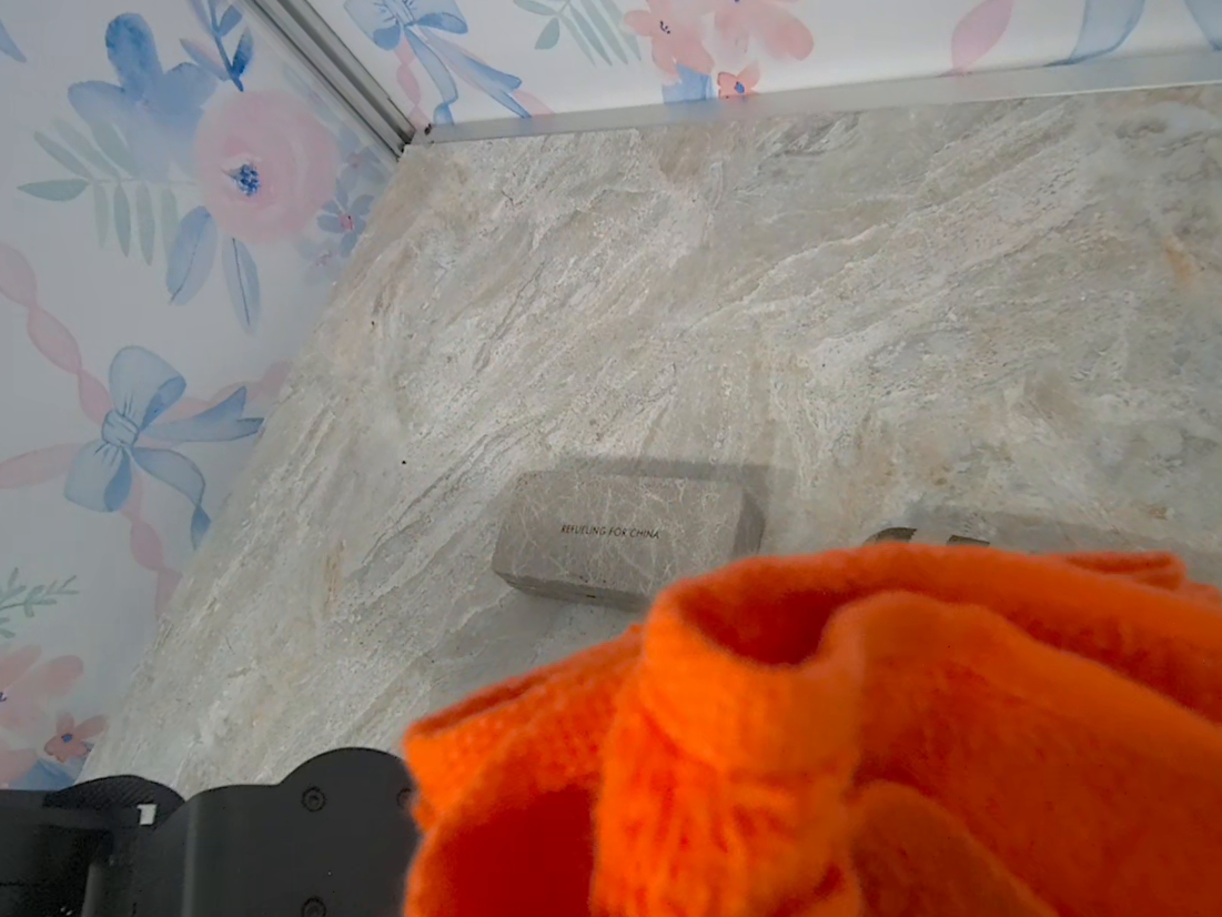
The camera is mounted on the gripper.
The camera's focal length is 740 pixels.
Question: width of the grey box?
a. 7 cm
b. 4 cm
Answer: a

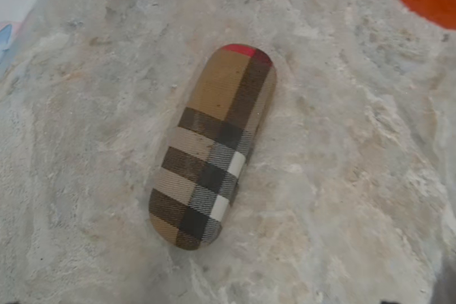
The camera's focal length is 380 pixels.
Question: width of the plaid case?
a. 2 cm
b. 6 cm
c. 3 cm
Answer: b

